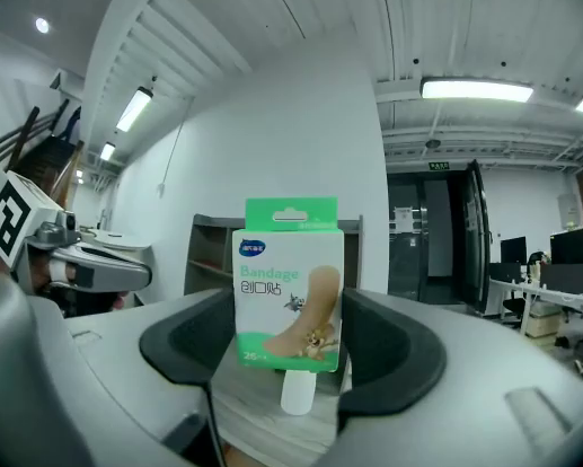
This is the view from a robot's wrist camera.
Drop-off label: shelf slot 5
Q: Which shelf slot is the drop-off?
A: Slot 5
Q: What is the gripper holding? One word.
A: Box
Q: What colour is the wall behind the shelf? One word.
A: White
Q: What's the range from the camera to the box at (x=290, y=284)? Tell me briefly.
A: Close to 98 mm.
Q: If I drew a straight line from the spot at (x=403, y=144) to the box at (x=290, y=284), how long would it be? Tell me briefly.
A: My estimate is 3044 mm.
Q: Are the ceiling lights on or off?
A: They are on
